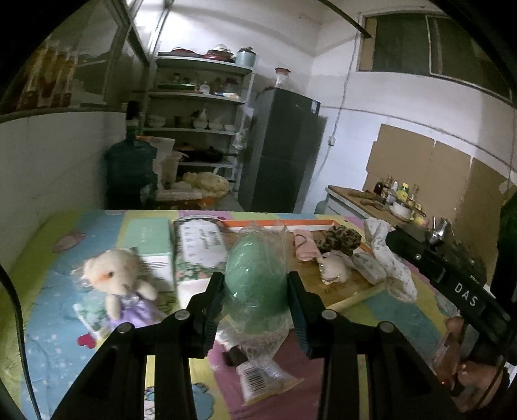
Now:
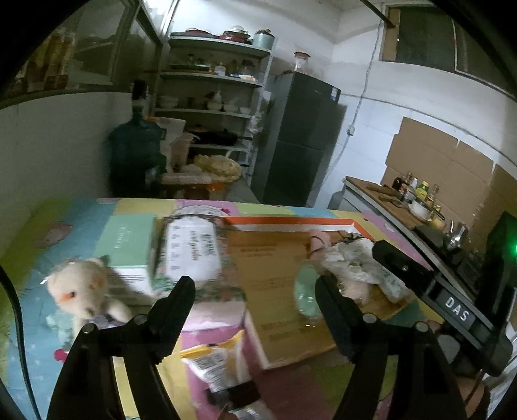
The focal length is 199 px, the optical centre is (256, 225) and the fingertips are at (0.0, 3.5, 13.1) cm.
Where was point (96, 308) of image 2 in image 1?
[130, 285]
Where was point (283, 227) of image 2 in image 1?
[271, 228]
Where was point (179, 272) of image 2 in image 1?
[196, 258]
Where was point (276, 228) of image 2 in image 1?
[266, 229]
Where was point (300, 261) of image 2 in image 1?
[288, 255]
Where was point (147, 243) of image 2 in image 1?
[167, 237]
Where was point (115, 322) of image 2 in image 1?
[143, 300]
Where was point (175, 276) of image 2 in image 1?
[193, 260]
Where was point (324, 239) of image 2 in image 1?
[306, 236]
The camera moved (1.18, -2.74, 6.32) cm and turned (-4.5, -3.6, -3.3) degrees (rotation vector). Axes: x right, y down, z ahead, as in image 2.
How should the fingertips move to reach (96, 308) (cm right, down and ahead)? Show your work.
Same point in image 1: (130, 285)
Lens distortion: too large to triangulate
Depth ≈ 10.7 cm
Right of the camera ≈ -12.5 cm
Down from the camera ≈ 6.5 cm
Offset = (right, down, depth) - fingertips = (-12.5, 6.5, 10.7) - (0.0, 3.5, 13.1) = (-12.5, 3.0, -2.4) cm
Would closing now pinch that exact spot? no
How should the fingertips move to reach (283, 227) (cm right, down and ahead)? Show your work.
Same point in image 1: (271, 228)
Lens distortion: small
With the camera's turn undone = (271, 228) rotated by (4.5, 3.6, 3.3) degrees = (284, 214)
Disparity in y = 214 - 227 = -13 px
Pixels from centre = 214 - 225 = -11 px
Depth = (focal length * move down - pixels from centre * move ahead) / disparity = (199 * (-2.74) - (-11) * 6.32) / (-13) = (-545.26 - (-69.52)) / (-13) = -475.74 / (-13) = 36.6 cm
Right of the camera = (x - centre x) * depth / focal length = (283 - 256) * 36.6 / 199 = 5.0 cm
Down from the camera = (y - centre y) * depth / focal length = (227 - 225) * 36.6 / 199 = 0.4 cm
Offset = (right, down, depth) - fingertips = (5.0, 0.4, 36.6) - (0.0, 3.5, 13.1) = (5.0, -3.1, 23.5) cm
Would closing now pinch that exact spot? no
